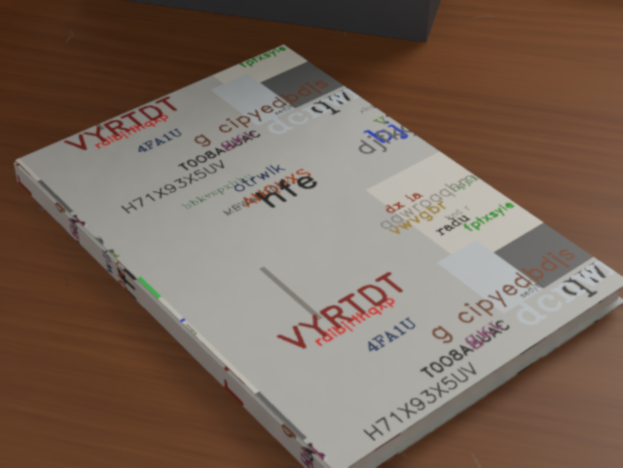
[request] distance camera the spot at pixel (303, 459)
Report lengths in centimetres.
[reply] 39.4
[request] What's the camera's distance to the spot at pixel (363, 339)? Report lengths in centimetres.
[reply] 42.3
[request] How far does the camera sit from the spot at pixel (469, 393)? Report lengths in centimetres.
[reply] 41.4
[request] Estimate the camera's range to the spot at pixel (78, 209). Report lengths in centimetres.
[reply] 47.5
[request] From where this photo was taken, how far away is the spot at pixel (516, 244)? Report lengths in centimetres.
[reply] 46.1
